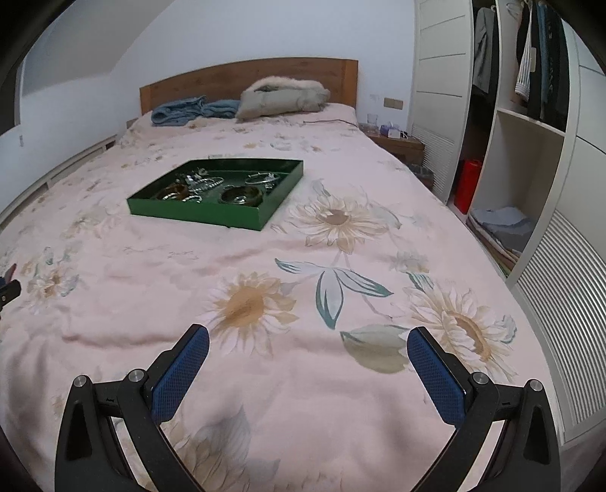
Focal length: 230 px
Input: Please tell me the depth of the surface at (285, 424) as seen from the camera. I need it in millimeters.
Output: 129
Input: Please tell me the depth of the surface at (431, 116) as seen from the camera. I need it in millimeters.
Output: 1255
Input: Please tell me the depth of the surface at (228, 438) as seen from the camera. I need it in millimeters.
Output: 117
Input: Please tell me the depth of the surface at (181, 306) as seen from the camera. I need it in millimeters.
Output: 203
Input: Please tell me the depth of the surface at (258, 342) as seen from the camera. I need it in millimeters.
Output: 177
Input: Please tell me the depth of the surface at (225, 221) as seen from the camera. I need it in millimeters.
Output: 312
